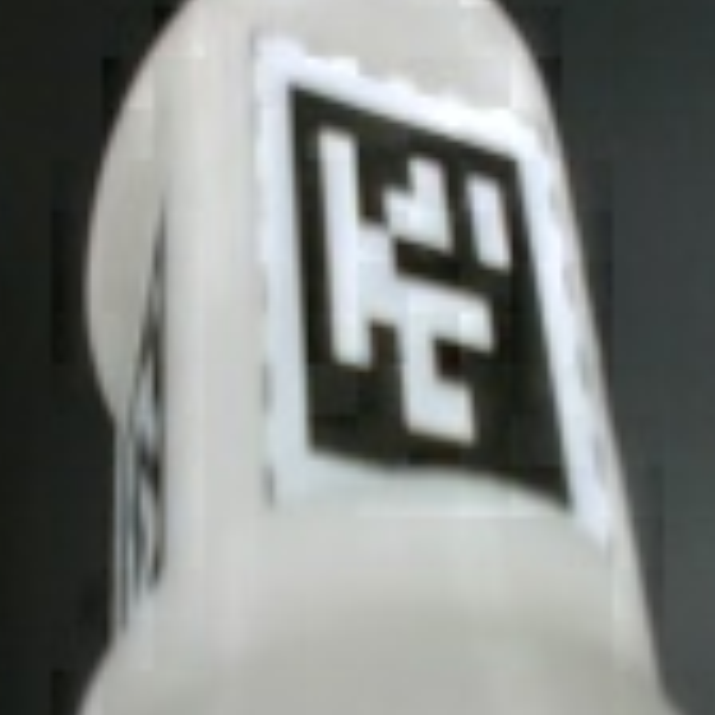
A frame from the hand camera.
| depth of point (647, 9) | 23 centimeters |
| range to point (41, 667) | 17 centimeters |
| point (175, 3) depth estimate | 21 centimeters |
